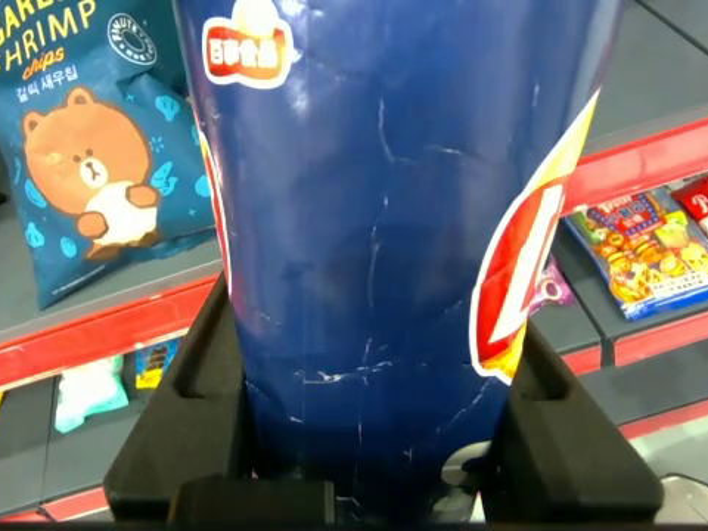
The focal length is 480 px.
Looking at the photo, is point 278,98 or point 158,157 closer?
point 278,98

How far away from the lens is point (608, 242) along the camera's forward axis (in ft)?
2.380

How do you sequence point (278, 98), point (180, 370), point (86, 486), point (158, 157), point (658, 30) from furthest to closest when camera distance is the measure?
point (86, 486)
point (658, 30)
point (158, 157)
point (180, 370)
point (278, 98)

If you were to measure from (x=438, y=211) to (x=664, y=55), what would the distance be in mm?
425

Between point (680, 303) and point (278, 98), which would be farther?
point (680, 303)

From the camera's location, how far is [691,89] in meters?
0.350

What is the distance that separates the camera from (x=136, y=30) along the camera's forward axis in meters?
0.298

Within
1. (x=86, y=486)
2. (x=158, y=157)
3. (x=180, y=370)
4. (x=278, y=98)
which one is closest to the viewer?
(x=278, y=98)

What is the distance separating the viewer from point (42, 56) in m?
0.287

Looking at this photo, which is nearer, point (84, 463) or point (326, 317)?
point (326, 317)

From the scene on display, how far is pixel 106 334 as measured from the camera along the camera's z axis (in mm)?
358

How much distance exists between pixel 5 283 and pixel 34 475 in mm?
488

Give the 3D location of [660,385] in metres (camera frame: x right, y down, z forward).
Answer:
(0.602, 0.238, 0.982)

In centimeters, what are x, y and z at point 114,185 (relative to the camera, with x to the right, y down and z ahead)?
(-15.6, -5.3, 30.4)

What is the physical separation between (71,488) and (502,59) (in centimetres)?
85.0

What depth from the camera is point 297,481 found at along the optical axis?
0.054 meters

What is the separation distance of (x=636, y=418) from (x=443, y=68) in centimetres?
111.5

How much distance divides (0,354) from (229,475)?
40.1 centimetres

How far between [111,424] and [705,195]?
0.957 meters

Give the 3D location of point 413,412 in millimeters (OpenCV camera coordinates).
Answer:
(8, 19, 61)

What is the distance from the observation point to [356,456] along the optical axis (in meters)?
0.065

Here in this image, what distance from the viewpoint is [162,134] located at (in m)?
0.300

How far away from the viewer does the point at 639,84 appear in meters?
0.362
